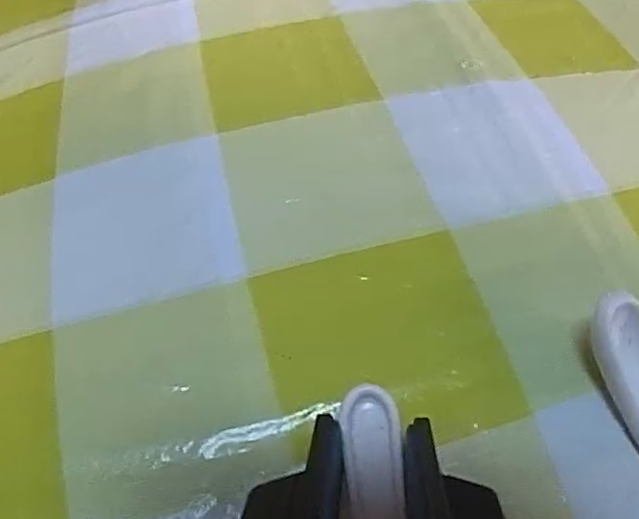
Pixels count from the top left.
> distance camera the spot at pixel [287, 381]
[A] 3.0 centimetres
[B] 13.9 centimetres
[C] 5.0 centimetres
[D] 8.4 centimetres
[B]
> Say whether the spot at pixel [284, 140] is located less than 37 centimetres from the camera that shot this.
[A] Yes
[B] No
[A]
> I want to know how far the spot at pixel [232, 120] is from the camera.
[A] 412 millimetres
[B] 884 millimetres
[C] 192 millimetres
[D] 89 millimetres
[C]
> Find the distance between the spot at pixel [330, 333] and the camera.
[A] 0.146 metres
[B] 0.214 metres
[A]
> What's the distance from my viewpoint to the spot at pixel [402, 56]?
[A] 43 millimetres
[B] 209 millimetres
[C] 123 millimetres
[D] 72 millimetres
[B]
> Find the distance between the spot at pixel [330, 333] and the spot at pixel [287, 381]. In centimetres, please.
1.7 centimetres
